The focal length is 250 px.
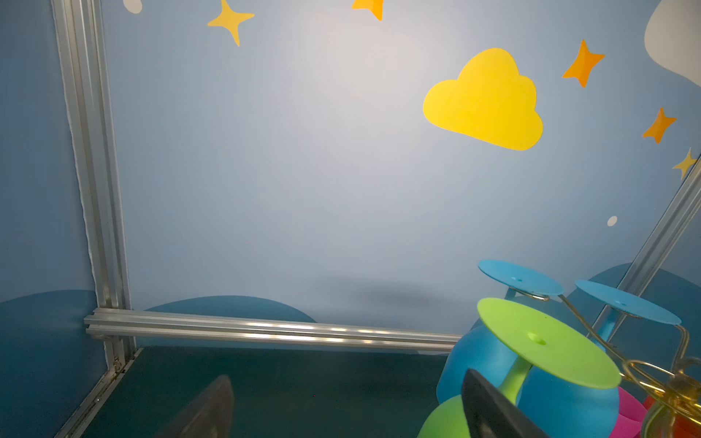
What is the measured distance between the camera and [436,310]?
59.1 centimetres

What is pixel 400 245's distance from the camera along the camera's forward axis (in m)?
0.503

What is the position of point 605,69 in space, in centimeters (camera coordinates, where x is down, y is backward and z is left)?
(-29.4, -44.5, -46.8)

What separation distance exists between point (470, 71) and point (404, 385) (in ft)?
1.854

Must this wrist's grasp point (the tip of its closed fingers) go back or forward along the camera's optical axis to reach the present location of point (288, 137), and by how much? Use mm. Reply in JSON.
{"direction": "forward", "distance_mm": 297}

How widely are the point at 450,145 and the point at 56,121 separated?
1.906ft

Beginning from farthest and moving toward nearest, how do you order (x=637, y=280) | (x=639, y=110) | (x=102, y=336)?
(x=637, y=280)
(x=639, y=110)
(x=102, y=336)

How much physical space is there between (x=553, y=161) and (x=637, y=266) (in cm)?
42.4

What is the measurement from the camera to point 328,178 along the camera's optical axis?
426mm

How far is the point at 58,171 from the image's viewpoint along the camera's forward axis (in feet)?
1.101

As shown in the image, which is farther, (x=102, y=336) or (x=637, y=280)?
(x=637, y=280)

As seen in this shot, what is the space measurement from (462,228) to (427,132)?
0.203 metres

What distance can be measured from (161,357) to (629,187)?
103.6 cm

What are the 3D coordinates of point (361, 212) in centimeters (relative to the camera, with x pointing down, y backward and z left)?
(-5.3, -46.1, -3.1)

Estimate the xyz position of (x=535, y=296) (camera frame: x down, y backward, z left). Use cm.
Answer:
(4.4, -22.4, -17.3)

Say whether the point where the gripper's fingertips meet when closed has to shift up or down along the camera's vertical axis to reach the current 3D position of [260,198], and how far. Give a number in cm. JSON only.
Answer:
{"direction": "up", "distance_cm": 12.3}

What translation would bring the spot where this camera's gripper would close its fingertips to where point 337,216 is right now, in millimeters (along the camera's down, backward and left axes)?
(-97, -362, 13)

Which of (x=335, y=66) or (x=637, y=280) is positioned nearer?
(x=335, y=66)

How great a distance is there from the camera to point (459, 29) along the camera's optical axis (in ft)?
1.245

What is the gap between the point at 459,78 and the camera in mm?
406

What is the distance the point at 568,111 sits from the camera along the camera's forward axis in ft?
1.516

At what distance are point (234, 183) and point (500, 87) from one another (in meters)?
0.476

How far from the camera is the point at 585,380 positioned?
0.125m

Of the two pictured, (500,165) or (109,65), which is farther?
(500,165)

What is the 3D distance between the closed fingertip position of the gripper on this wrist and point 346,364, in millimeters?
487

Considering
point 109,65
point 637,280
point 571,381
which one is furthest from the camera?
point 637,280

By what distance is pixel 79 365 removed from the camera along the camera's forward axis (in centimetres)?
38.9
